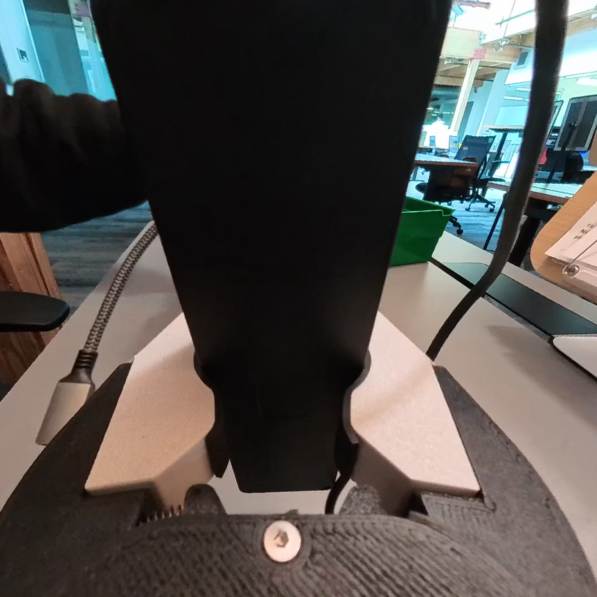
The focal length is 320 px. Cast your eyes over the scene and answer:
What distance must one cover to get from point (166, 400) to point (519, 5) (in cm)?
757.6

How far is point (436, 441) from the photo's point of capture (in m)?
0.069

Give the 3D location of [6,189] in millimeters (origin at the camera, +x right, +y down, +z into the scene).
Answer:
(-325, -119, 341)

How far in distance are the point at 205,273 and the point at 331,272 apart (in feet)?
0.090

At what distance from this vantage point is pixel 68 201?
381mm

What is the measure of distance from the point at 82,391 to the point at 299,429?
0.114 meters

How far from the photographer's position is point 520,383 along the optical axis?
1.083 feet

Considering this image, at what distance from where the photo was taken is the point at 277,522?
0.049 m

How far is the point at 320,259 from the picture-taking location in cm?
6.8

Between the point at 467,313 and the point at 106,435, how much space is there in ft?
1.570

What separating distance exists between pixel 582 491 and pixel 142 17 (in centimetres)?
33.6

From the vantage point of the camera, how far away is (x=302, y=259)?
6.8 centimetres

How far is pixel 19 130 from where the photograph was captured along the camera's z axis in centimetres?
33.9

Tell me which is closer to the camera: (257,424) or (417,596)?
(417,596)

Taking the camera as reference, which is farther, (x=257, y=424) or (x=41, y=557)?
(x=257, y=424)

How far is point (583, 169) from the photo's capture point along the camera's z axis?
3.841 metres

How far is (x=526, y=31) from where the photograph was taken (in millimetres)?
5406

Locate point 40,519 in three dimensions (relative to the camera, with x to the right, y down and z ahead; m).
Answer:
(-0.046, 0.039, 0.050)

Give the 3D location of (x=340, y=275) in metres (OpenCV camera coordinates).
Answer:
(0.009, -0.004, 0.071)
